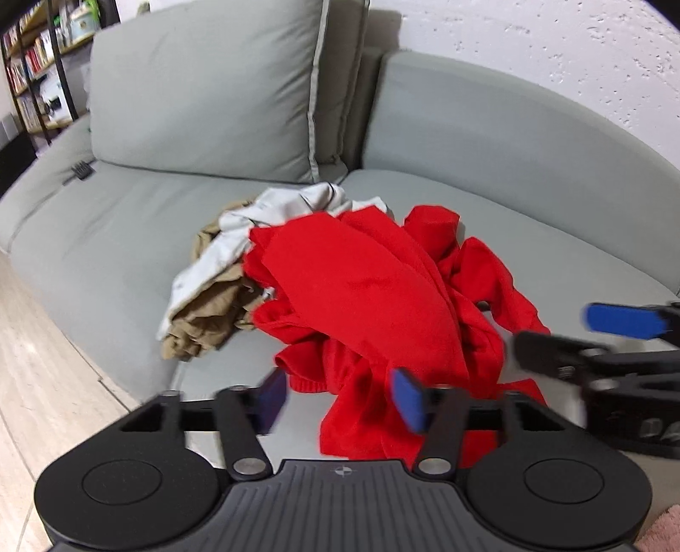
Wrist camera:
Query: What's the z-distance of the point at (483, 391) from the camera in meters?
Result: 0.266 meters.
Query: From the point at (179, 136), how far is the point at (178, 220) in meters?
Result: 0.208 meters.
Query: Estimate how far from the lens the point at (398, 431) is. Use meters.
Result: 0.215 meters.
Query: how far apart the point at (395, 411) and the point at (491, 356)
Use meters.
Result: 0.121 meters.
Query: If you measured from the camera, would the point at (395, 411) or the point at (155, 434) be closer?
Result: The point at (155, 434).
